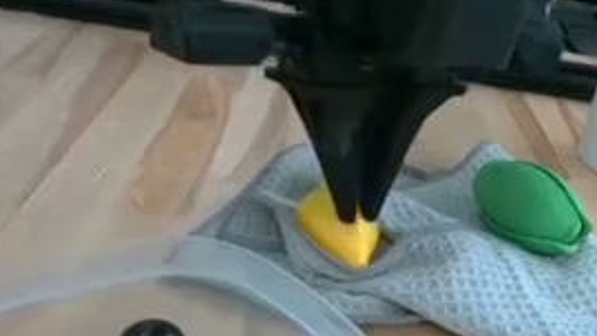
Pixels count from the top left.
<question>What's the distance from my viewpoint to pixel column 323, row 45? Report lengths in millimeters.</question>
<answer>314 mm</answer>
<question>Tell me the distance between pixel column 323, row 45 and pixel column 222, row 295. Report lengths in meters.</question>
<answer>0.118 m</answer>
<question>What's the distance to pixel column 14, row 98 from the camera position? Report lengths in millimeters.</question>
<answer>551 mm</answer>
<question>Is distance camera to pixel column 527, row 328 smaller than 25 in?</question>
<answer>Yes</answer>
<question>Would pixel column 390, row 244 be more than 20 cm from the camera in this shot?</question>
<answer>Yes</answer>
